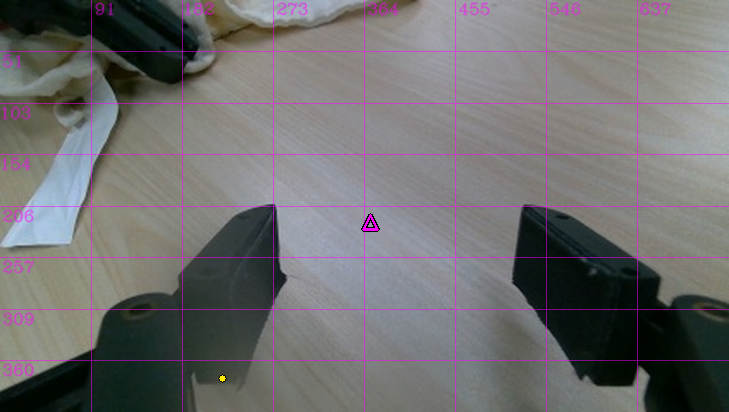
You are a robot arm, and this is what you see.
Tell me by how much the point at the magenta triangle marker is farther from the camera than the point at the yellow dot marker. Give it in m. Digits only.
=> 0.07
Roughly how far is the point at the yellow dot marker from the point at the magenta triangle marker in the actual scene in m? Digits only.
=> 0.08
